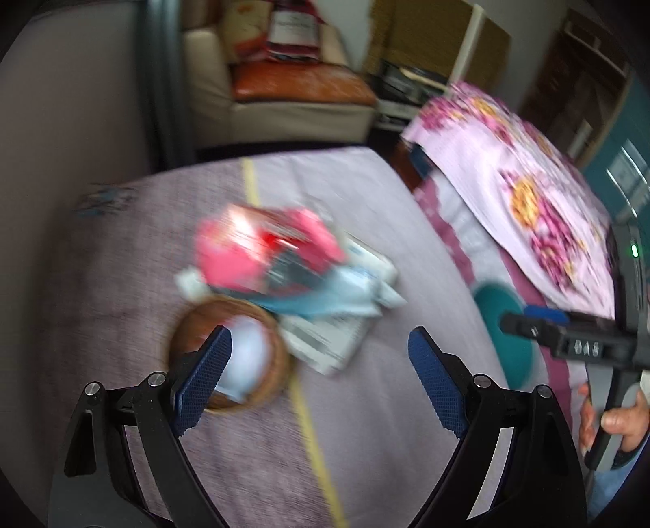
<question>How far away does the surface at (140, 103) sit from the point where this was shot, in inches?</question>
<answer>Approximately 24.1in.</answer>
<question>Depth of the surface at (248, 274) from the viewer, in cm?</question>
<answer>Approximately 15.4cm.</answer>
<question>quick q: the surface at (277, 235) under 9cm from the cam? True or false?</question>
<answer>False.</answer>
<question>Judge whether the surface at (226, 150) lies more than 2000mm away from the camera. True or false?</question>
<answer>False.</answer>
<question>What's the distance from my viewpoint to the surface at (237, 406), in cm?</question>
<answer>Approximately 17.0cm.</answer>
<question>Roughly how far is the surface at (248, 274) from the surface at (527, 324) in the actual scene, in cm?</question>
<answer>Approximately 21.2cm.</answer>
